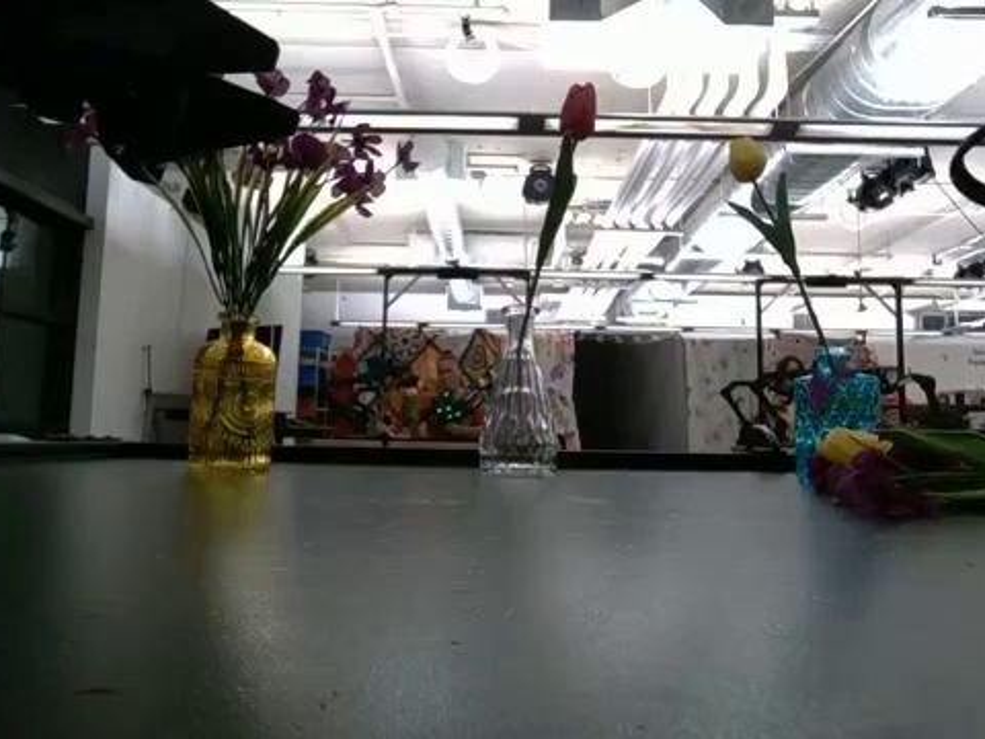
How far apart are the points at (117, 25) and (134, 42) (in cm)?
0.7
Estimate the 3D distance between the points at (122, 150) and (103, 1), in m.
0.099
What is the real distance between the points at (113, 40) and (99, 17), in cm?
1.2
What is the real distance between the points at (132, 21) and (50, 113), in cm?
8.0
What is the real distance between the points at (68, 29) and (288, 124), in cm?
9.3
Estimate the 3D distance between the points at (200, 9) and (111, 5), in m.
0.029
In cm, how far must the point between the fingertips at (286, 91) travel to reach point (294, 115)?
2.4
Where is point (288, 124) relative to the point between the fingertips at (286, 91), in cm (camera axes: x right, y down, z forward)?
-0.7, 0.5, 2.3
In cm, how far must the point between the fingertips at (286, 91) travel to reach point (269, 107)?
2.7
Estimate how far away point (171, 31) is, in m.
0.241
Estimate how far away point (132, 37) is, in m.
0.235
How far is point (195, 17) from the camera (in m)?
0.245
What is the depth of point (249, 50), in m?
0.252
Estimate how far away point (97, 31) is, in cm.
23.1
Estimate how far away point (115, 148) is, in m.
0.324
